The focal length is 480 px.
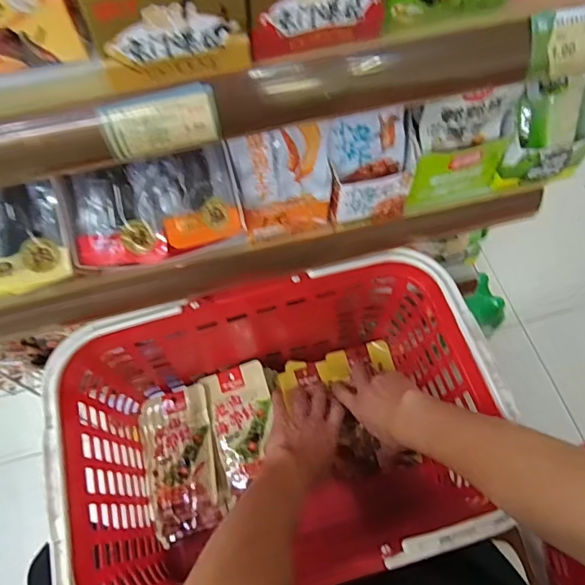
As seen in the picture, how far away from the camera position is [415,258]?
530 mm

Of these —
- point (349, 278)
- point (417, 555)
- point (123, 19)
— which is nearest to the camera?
point (123, 19)

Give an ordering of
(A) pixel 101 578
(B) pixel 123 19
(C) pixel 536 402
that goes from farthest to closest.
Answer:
(C) pixel 536 402 > (A) pixel 101 578 > (B) pixel 123 19

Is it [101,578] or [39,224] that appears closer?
[39,224]

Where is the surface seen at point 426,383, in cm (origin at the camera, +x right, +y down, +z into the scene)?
(16.9, 11.4, 60.1)

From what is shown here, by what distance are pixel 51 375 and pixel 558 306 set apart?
1.434 meters

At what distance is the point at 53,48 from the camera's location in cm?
28.1

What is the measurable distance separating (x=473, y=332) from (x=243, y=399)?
317 millimetres

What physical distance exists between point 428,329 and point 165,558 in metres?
0.428

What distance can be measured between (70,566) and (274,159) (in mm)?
384

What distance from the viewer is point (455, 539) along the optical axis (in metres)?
0.409

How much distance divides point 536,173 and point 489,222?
9.7 centimetres

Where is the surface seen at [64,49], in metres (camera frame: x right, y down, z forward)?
(-0.135, -0.143, 0.282)

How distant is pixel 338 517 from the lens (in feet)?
2.139

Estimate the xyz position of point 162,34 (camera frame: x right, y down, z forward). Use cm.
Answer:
(-7.0, -13.8, 25.6)

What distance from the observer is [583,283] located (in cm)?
140.8

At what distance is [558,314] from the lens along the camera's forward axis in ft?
4.776

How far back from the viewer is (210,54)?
27.4 cm

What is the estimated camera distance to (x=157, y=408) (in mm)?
660

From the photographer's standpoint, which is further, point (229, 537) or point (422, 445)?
point (422, 445)

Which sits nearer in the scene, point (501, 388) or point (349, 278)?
point (501, 388)

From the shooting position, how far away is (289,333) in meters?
0.675

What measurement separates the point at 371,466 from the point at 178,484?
249mm
